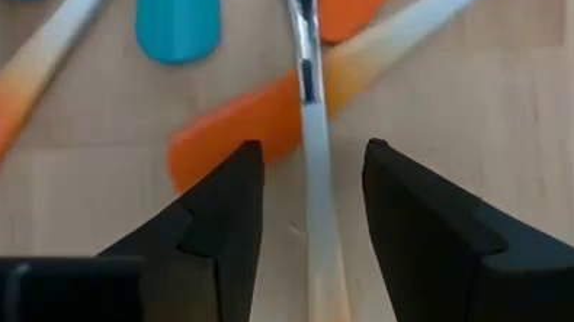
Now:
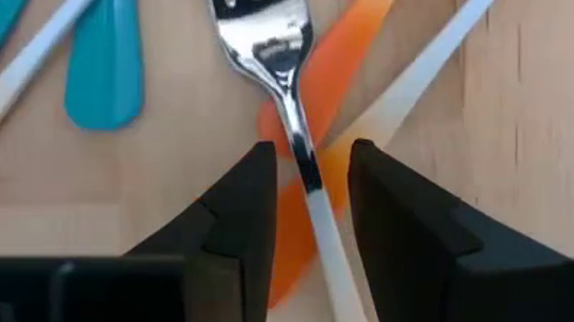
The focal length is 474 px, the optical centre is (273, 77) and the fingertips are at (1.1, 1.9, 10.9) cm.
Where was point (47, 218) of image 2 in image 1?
[117, 163]
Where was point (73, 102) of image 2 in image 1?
[144, 32]
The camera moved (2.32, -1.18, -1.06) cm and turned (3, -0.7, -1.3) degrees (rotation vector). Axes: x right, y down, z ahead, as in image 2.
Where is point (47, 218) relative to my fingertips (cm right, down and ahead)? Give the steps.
In image 1: (117, 163)
Lens distortion: small
Corrected for the turn = (117, 163) rotated by (-3, 0.7, 1.3) degrees = (120, 185)
Disparity in x = 120 - 47 = 73 px
Pixels from centre = 120 - 273 = -153 px
Depth = (focal length · move right - pixels from centre · move ahead) / disparity = (474 · 2.32 - (-153) · (-1.06)) / 73 = (1099.68 - 162.18) / 73 = 937.5 / 73 = 12.8 cm
Right of the camera = (x - centre x) · depth / focal length = (47 - 273) · 12.8 / 474 = -6.1 cm
Down from the camera = (y - centre y) · depth / focal length = (218 - 77) · 12.8 / 474 = 3.8 cm
Offset = (right, down, depth) - fingertips = (-6.1, 3.8, 12.8) - (1.1, 1.9, 10.9) = (-7.2, 1.9, 1.9) cm
Between the fingers? no
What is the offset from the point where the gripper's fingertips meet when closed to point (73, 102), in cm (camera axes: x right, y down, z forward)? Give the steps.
In image 1: (144, 32)
Lens distortion: small
Corrected for the turn = (144, 32) rotated by (-3, 0.7, 1.3) degrees = (151, 54)
Disparity in x = 151 - 73 = 78 px
Pixels from centre = 151 - 273 = -122 px
Depth = (focal length · move right - pixels from centre · move ahead) / disparity = (474 · 2.32 - (-122) · (-1.06)) / 78 = (1099.68 - 129.32) / 78 = 970.36 / 78 = 12.4 cm
Right of the camera = (x - centre x) · depth / focal length = (73 - 273) · 12.4 / 474 = -5.2 cm
Down from the camera = (y - centre y) · depth / focal length = (102 - 77) · 12.4 / 474 = 0.7 cm
Offset = (right, down, depth) - fingertips = (-5.2, 0.7, 12.4) - (1.1, 1.9, 10.9) = (-6.3, -1.2, 1.5) cm
Between the fingers? no
